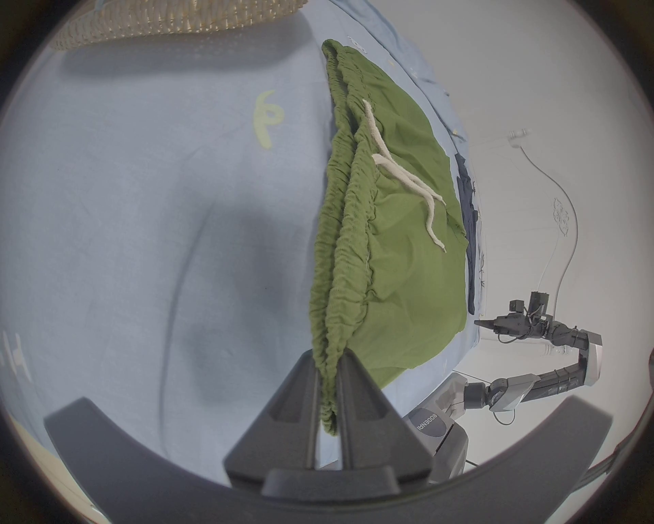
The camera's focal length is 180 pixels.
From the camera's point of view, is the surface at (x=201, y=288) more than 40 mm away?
yes
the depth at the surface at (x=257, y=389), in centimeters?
8.7 cm
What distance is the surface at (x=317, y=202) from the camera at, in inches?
4.8 in
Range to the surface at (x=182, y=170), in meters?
0.068 m
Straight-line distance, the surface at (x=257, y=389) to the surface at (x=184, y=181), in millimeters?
122 mm
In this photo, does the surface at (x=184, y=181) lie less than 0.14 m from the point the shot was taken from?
yes
